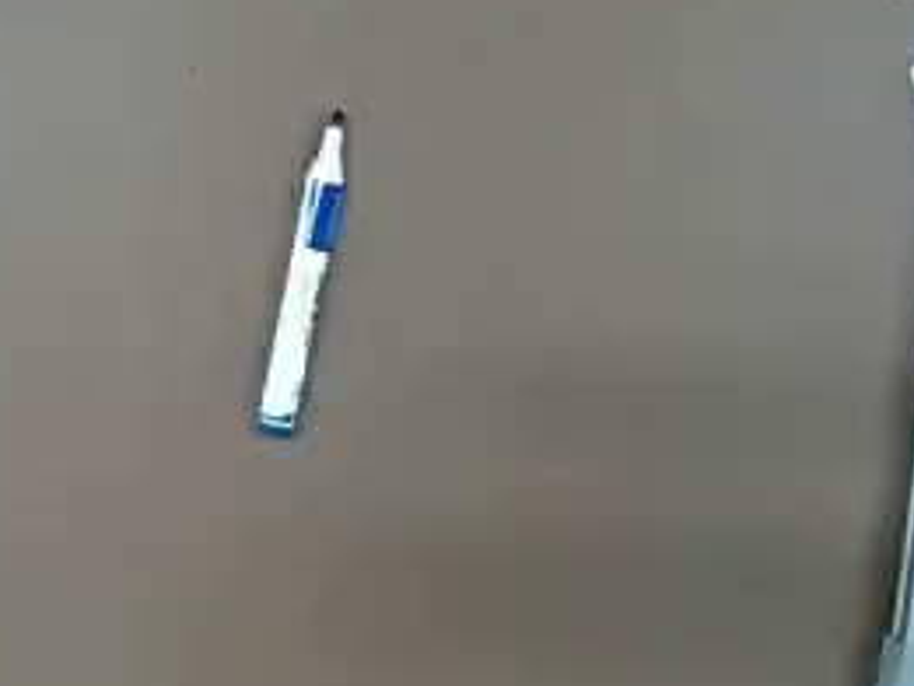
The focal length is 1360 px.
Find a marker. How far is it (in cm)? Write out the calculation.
Location: (327, 180)
Opposite edges: (274, 436), (338, 113)
Size in pixels = sqrt((338 - 274)**2 + (436 - 113)**2) = 329 px
Physical size ~ 13.6 cm
Depth = focal length * physical size / size in pixels = 1360 * 13.6 / 329 = 56.2 cm
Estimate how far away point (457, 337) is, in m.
0.575
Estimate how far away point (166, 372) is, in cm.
57.4
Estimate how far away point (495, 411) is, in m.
0.578
